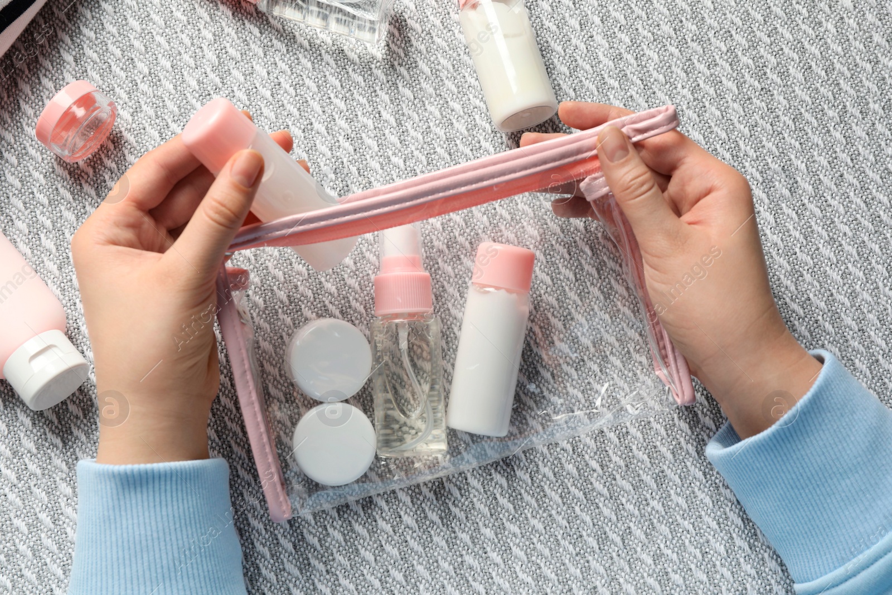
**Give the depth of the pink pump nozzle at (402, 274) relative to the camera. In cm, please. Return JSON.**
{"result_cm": 36.1}

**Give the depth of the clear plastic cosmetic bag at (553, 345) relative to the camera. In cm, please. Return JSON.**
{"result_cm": 39.8}

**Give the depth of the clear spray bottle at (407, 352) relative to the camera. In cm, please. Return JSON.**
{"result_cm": 37.9}

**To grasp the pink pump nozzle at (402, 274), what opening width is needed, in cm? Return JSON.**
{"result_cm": 2.4}

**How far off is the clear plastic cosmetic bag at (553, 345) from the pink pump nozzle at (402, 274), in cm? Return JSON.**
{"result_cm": 8.8}

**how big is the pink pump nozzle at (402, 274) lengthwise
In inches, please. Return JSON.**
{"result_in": 1.6}

